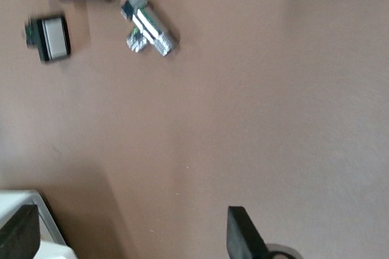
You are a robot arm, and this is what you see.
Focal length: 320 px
| wrist image vertical delta from the gripper axis to the metal fitting near <149, 27> | up 11.7 centimeters |
| remaining stroke from the fingertips to the metal fitting near <149, 27> | 12.1 centimeters |
